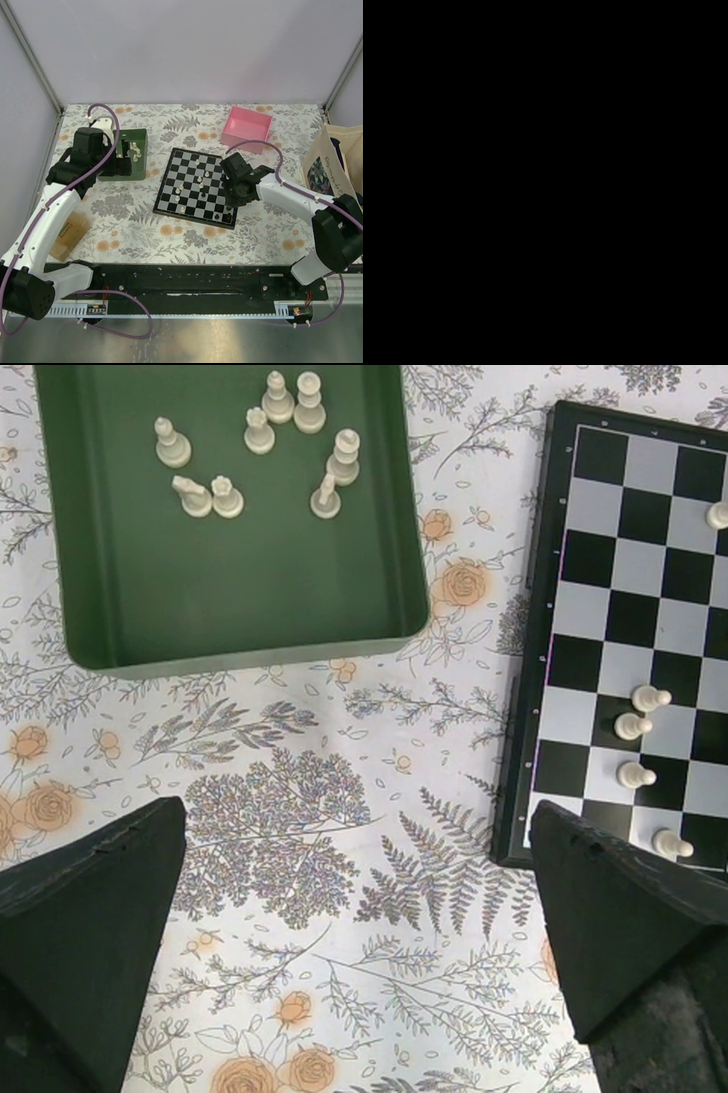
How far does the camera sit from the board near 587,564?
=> Depth: 13.9 in.
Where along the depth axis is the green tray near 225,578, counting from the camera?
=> Maybe 13.9 in.
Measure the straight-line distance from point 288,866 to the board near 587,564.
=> Estimated: 10.0 in.
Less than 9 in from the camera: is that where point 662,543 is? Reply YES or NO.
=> NO.
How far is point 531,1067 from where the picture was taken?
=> Somewhere near 14.3 in.
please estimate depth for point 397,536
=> Point 397,536 sits about 13.9 in away.
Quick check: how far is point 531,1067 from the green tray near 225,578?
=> Estimated: 13.9 in.
